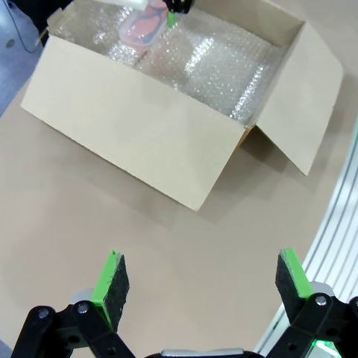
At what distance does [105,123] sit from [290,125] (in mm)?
256

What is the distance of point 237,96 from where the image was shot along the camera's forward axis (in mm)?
437

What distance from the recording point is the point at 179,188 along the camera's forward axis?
13.97 inches

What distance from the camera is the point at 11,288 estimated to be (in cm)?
36.6

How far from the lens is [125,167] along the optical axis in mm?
364

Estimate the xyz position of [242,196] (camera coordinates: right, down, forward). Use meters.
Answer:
(0.098, 0.026, 0.414)

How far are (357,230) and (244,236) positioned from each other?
0.36m

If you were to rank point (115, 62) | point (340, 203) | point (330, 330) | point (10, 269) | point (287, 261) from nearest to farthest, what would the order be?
point (330, 330)
point (287, 261)
point (115, 62)
point (10, 269)
point (340, 203)

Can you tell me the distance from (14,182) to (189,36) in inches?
16.24

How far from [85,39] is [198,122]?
277mm

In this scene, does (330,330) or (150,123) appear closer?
(330,330)

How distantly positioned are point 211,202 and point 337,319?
0.33m

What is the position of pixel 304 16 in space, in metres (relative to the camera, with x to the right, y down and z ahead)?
(0.293, -0.387, 0.510)

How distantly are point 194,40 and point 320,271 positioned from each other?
1.816ft

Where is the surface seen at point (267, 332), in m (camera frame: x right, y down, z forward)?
(0.181, 0.321, 0.478)

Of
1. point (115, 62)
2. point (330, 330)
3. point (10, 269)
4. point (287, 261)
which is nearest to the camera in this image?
point (330, 330)

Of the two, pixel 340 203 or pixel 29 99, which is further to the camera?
pixel 340 203

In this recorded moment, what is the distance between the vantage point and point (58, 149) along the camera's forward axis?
0.42m

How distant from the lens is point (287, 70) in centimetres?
34.3

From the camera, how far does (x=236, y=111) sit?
42.4 centimetres

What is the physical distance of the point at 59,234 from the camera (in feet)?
1.28

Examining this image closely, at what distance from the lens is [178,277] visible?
1.263 ft

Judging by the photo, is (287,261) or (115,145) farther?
(115,145)
